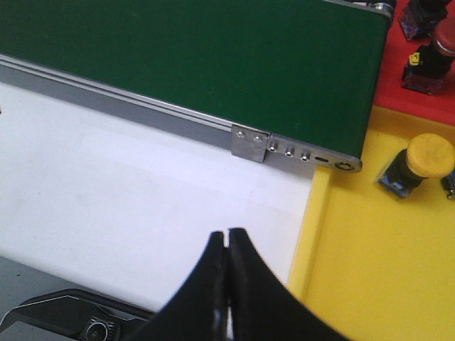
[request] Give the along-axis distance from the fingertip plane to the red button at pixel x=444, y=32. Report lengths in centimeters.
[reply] 24.5 cm
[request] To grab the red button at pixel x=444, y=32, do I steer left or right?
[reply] Right
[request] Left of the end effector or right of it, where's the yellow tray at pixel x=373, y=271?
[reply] Right
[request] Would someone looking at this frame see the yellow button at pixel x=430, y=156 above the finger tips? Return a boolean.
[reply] True
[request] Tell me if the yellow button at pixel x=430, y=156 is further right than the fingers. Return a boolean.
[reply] True
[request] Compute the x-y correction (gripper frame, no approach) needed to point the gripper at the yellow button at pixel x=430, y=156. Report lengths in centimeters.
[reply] 15.9 cm right / 2.4 cm down
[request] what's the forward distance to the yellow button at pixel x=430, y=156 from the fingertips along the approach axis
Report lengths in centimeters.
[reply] 16.8 cm
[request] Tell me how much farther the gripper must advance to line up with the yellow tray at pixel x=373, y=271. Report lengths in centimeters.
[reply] 17.0 cm
